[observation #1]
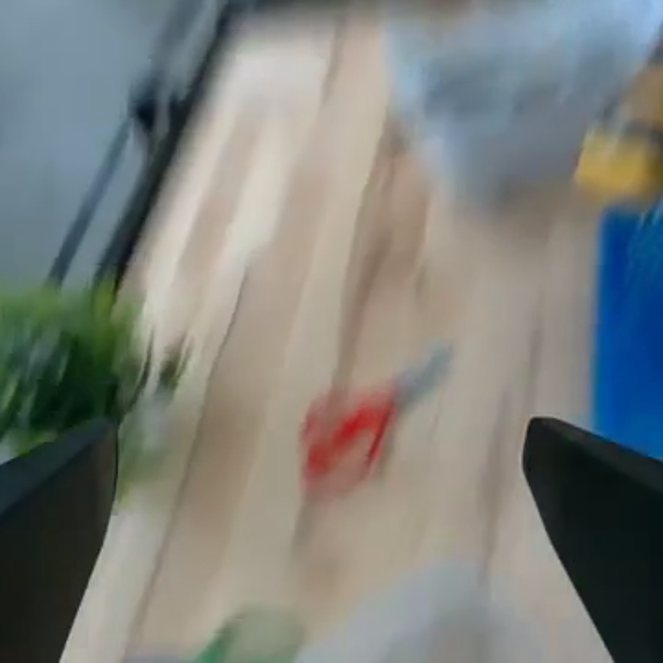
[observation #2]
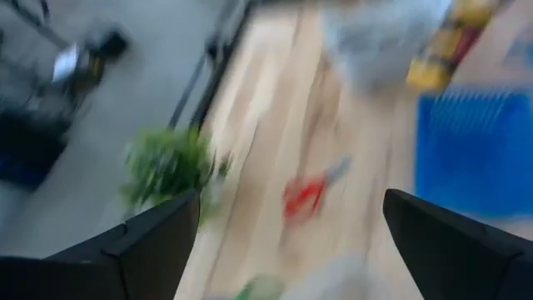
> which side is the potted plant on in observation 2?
left
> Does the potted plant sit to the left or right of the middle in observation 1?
left
